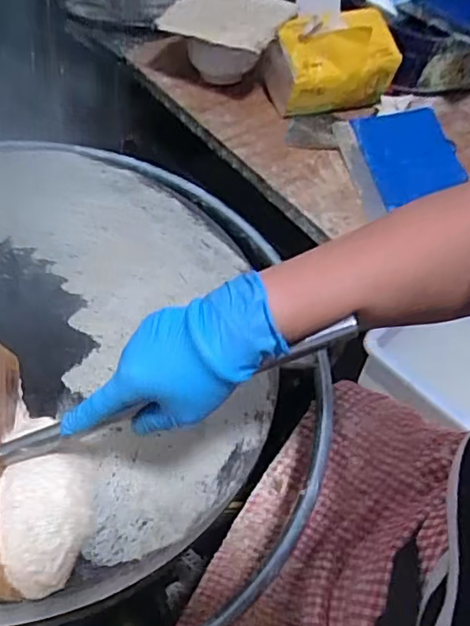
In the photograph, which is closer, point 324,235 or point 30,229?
point 30,229

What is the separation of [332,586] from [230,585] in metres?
0.11

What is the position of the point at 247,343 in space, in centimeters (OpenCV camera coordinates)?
(0.5, 2.4, 35.1)

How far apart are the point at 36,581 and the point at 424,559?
0.932ft

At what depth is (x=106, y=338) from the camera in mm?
550

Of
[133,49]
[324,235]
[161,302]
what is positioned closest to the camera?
[161,302]

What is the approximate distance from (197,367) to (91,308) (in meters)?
0.26

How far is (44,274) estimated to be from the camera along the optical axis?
1.938 ft

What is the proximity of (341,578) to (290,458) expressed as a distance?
170 mm

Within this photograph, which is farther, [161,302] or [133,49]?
[133,49]

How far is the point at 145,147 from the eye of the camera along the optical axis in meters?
1.23

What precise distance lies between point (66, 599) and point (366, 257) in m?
0.33

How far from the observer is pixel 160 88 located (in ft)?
2.98

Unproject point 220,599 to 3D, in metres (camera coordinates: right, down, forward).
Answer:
(-0.013, 0.297, 0.504)

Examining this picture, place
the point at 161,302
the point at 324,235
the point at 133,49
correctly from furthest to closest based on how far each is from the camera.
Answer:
the point at 133,49 > the point at 324,235 > the point at 161,302

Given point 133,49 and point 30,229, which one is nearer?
point 30,229

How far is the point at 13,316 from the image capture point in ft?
1.76

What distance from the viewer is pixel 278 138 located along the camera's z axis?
2.789ft

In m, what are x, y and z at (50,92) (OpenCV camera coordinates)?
(-0.364, -0.393, 1.121)

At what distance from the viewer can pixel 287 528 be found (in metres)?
0.49

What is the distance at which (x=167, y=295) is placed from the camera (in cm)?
61.0

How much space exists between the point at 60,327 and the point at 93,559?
24.8 cm

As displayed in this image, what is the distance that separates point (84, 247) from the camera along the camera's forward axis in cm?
63.0
